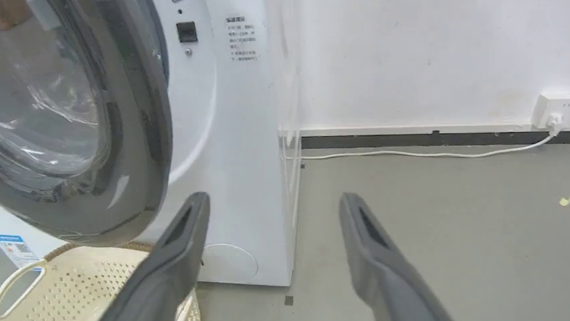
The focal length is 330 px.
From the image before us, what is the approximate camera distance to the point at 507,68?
0.895m

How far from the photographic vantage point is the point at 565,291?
59.5cm

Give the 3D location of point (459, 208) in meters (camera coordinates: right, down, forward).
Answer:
(0.417, 0.115, 0.797)

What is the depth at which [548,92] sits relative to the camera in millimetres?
923

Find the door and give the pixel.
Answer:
(41, 92)

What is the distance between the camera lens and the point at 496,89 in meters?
0.921

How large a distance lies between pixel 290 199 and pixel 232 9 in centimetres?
32.8

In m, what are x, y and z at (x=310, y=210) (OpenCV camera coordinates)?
(0.063, 0.128, 0.825)

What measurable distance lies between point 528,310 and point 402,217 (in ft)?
0.964

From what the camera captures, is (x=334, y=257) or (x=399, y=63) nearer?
(x=334, y=257)

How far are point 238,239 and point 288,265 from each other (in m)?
0.106

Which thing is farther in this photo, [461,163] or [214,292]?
[461,163]

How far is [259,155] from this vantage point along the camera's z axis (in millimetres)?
445

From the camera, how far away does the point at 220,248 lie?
55.8 cm

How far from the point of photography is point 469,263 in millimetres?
664

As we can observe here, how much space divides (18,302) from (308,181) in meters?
0.690

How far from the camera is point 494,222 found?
0.752 m

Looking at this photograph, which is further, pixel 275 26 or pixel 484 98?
pixel 484 98
